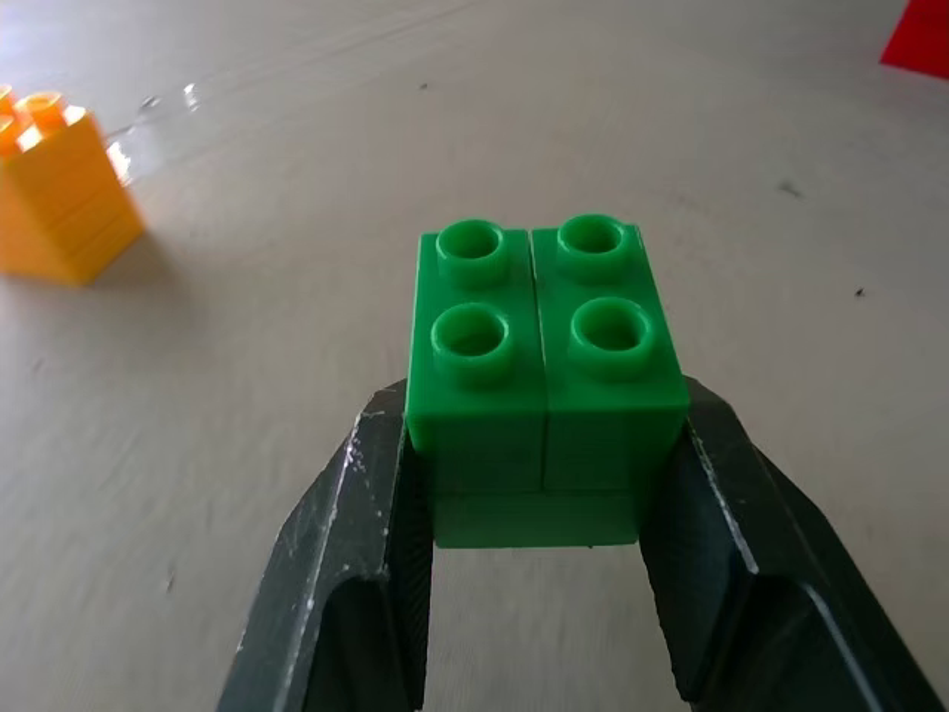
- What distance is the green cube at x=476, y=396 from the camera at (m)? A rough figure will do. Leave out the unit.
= 0.07
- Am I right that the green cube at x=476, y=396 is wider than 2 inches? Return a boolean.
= False
